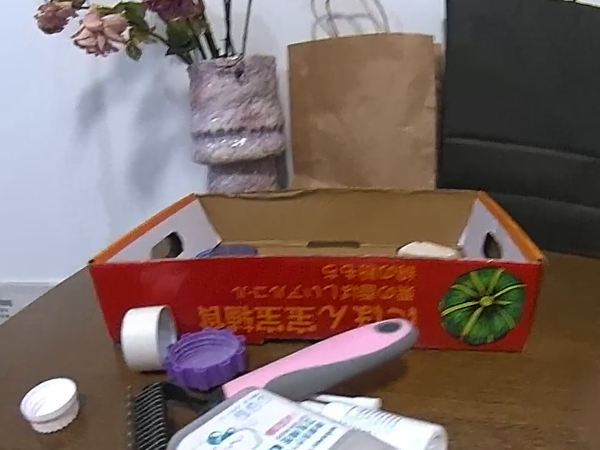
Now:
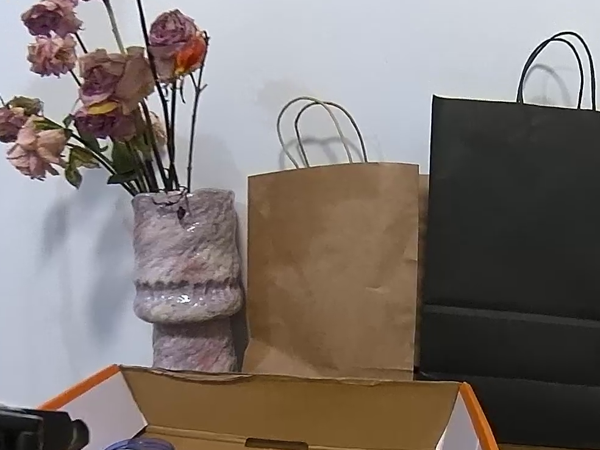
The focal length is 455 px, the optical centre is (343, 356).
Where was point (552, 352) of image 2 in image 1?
[543, 176]
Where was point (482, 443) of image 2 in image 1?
[501, 223]
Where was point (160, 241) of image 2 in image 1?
[220, 97]
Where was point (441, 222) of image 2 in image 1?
[456, 77]
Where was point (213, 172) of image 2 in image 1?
[252, 43]
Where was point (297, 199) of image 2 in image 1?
[333, 61]
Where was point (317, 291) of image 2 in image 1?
[354, 132]
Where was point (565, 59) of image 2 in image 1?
out of view
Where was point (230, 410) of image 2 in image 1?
[295, 219]
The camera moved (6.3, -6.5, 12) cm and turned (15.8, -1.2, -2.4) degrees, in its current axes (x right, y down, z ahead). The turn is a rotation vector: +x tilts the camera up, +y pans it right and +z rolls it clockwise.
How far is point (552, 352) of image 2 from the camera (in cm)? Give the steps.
In image 1: (543, 176)
Lens distortion: too large to triangulate
Depth ≈ 38.8 cm
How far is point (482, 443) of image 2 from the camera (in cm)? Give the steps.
In image 1: (501, 223)
Lens distortion: too large to triangulate
Depth ≈ 27.6 cm
